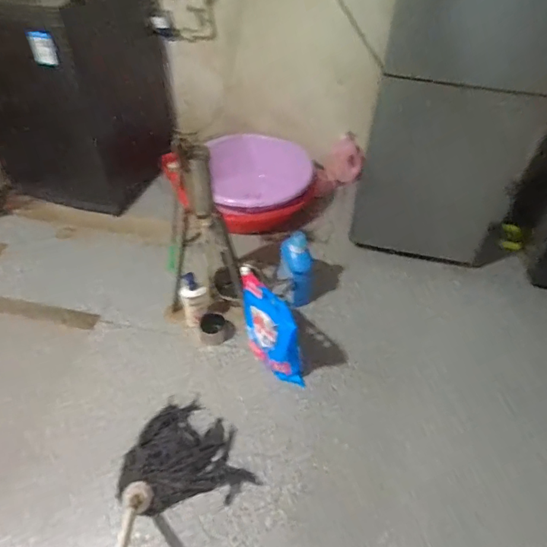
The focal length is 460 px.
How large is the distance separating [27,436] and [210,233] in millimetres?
893

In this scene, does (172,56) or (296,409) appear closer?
(296,409)

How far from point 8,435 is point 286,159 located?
1.531 m

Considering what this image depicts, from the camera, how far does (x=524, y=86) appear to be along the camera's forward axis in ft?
5.198

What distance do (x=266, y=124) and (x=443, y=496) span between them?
1.792 meters

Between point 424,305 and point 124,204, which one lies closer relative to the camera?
point 424,305

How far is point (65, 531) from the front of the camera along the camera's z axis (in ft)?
4.100

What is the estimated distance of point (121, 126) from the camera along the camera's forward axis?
207.1cm

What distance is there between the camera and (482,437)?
143.3 centimetres

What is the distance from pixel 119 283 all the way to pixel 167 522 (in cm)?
120.0

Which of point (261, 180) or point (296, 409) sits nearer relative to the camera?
point (296, 409)

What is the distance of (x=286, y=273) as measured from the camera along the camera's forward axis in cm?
173.4

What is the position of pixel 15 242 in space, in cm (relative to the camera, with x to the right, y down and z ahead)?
(-109.9, -13.3, 194.1)

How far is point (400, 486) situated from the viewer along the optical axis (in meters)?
1.347

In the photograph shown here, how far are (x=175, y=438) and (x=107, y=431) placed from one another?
9.21 inches

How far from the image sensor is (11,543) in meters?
1.244

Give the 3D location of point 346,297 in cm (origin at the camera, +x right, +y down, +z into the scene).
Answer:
(28.4, 9.3, 176.7)

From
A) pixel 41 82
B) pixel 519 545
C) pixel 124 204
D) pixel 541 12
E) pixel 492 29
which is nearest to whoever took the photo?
pixel 519 545

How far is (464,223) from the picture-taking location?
6.341 ft

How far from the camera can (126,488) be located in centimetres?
128.0

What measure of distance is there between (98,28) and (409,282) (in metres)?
1.610

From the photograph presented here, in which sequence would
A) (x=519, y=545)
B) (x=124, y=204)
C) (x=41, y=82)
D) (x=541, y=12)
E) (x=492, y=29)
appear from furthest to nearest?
(x=124, y=204)
(x=41, y=82)
(x=492, y=29)
(x=541, y=12)
(x=519, y=545)

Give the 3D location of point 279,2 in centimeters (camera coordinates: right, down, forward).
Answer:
(2.5, -109.5, 183.8)
